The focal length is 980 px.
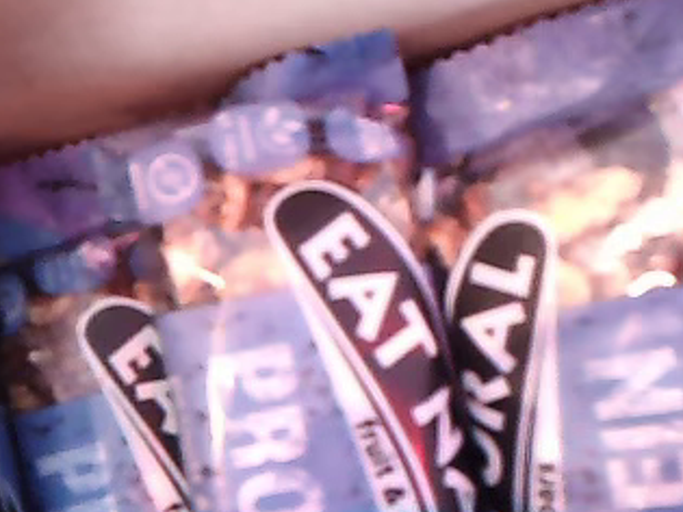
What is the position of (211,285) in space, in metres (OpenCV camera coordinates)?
(-0.017, 0.004, 0.130)

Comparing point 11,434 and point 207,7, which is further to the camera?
point 11,434

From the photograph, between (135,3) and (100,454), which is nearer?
(135,3)

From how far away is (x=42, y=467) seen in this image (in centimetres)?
14.1

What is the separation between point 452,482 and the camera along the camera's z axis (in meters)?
0.126

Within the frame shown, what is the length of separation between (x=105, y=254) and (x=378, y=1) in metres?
0.056

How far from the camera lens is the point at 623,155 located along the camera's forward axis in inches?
4.84

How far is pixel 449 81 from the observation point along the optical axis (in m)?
0.138

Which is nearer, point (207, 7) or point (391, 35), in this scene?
point (207, 7)

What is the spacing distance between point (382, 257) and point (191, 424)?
0.112ft

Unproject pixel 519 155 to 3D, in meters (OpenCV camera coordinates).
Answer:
(0.023, -0.013, 0.129)

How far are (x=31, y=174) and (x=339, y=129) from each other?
0.049m

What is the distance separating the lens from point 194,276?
5.14 inches

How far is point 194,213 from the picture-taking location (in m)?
0.131

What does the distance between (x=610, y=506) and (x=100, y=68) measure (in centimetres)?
8.2

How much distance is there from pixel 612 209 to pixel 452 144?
0.077ft

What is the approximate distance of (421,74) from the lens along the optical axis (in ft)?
0.460

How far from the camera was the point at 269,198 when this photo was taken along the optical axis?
13.0 cm

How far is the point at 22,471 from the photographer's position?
14.2 centimetres

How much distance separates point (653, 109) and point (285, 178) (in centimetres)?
4.7

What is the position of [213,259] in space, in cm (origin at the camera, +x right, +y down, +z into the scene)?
(-1.7, 0.0, 13.0)
